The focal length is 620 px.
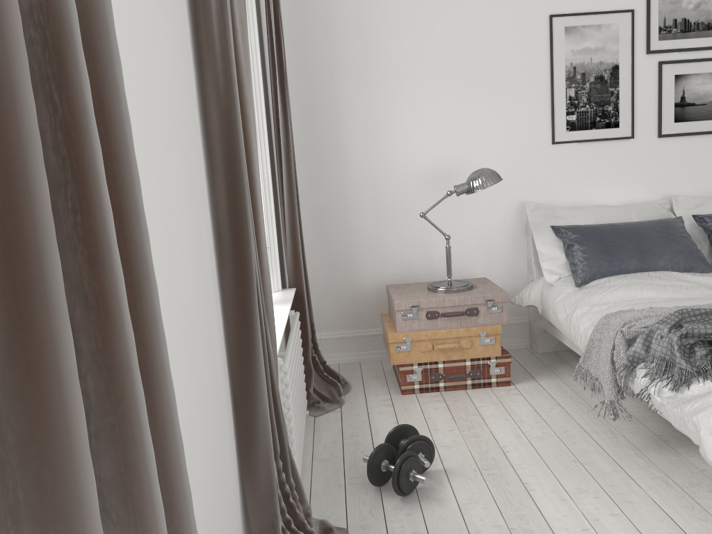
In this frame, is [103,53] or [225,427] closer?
[103,53]

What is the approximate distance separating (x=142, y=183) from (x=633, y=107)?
3.80 m

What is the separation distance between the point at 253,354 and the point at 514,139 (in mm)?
2895

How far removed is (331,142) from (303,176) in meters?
0.28

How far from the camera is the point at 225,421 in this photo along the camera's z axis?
1613mm

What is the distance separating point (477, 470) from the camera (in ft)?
8.62

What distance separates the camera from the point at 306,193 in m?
4.04

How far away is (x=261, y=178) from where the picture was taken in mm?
3207

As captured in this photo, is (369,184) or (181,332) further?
(369,184)

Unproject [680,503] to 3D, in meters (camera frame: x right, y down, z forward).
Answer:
(1.20, 0.87, 2.28)

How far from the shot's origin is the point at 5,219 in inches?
12.4

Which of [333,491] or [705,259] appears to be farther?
[705,259]

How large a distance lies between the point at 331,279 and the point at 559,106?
6.15ft

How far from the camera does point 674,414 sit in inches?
86.5

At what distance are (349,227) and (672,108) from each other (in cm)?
226

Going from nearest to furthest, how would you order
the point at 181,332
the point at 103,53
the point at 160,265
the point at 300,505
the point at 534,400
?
1. the point at 103,53
2. the point at 160,265
3. the point at 181,332
4. the point at 300,505
5. the point at 534,400

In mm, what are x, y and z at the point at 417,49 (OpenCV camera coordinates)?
(392, -1388, 3927)

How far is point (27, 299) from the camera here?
0.32 m

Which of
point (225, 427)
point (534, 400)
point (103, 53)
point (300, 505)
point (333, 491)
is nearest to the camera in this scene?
point (103, 53)

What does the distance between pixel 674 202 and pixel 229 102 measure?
3.42 m

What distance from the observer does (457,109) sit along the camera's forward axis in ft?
13.1

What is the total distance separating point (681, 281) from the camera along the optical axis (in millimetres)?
3355

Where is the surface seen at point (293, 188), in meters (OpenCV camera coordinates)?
(-0.34, -0.43, 3.37)
